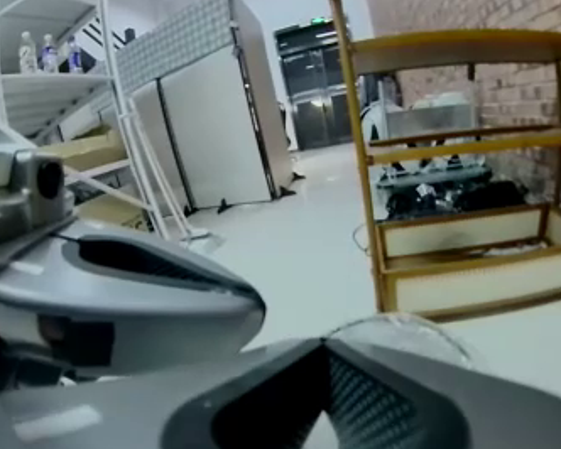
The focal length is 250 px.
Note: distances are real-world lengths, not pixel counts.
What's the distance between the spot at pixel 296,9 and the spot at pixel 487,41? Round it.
About 568 cm apart.
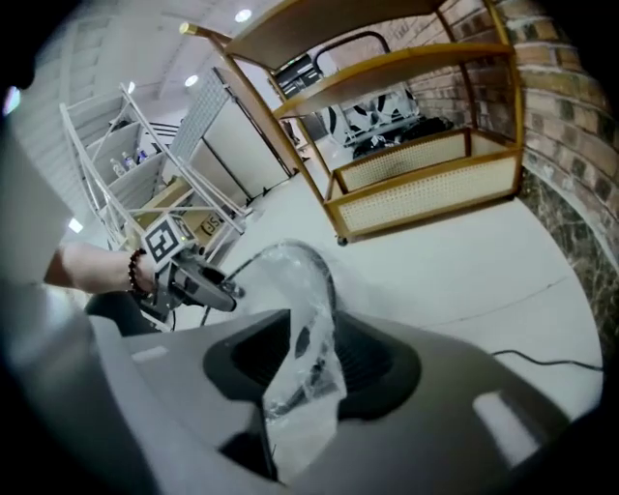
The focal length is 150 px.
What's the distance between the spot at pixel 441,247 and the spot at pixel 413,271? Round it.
About 11 cm apart.
